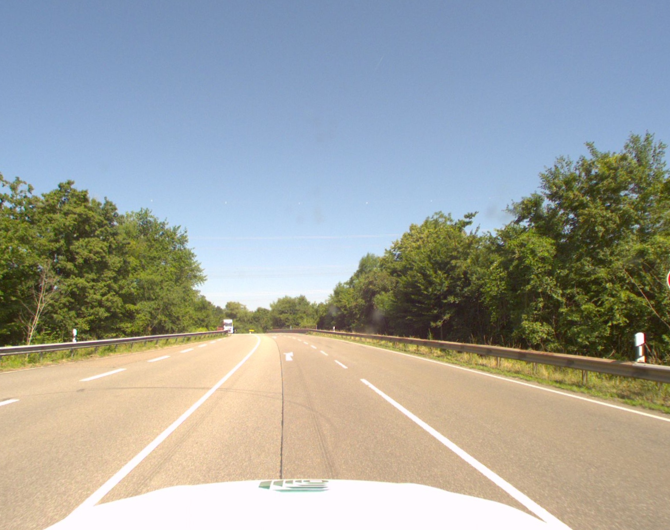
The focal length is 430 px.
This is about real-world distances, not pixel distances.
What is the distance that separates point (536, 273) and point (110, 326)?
106 feet

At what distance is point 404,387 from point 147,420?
5.76 metres

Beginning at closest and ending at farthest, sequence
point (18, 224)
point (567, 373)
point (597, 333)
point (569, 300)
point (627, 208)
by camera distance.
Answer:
1. point (567, 373)
2. point (597, 333)
3. point (627, 208)
4. point (569, 300)
5. point (18, 224)

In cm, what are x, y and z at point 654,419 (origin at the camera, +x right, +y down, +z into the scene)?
(467, 229, 670)

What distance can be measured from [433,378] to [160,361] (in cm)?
1090

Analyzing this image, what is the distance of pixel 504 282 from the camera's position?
65.1ft

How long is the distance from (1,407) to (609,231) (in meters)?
21.1

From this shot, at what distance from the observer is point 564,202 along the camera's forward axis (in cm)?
1917

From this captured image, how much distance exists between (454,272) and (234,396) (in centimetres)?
2311

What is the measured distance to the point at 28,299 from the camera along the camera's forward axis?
31856 millimetres

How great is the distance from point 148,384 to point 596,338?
15.0 m

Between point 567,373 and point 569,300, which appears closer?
point 567,373

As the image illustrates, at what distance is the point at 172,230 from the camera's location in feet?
160

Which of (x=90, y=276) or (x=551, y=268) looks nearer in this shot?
(x=551, y=268)

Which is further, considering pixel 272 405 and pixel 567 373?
pixel 567 373

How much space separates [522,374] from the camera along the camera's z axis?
11.6 metres

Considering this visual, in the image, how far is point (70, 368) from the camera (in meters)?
13.9

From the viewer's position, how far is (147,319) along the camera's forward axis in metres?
43.0

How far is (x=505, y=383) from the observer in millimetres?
10450

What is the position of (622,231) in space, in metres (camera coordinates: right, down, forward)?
(11.13, -1.13, 18.53)

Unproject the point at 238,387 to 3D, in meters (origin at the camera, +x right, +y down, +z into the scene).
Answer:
(-2.28, 2.83, 9.58)

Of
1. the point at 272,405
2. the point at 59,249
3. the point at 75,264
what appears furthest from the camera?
the point at 75,264

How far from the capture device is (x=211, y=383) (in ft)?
33.6
